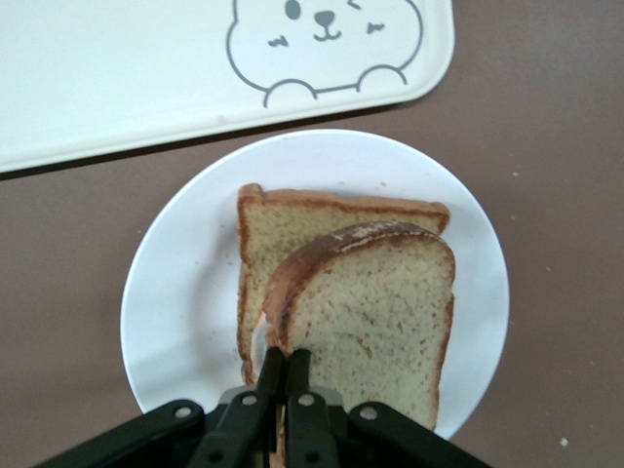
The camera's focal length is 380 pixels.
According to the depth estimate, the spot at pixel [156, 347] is 20.5cm from the camera.
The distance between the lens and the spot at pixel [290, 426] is 10.4cm.
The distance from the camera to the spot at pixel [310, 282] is 15.3cm.
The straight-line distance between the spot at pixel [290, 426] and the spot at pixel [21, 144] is 21.1cm.
